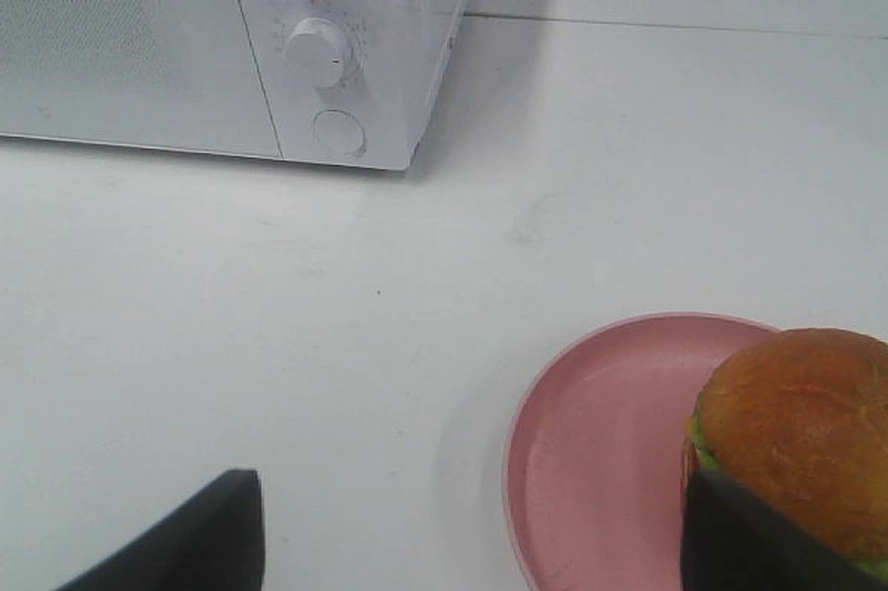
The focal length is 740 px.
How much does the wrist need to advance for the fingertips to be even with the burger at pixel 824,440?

Approximately 0.135 metres.

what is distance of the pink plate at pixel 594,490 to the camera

Approximately 0.358 metres.

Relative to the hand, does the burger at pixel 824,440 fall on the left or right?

Right.

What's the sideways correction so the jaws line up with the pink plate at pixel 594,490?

0.062 metres right.

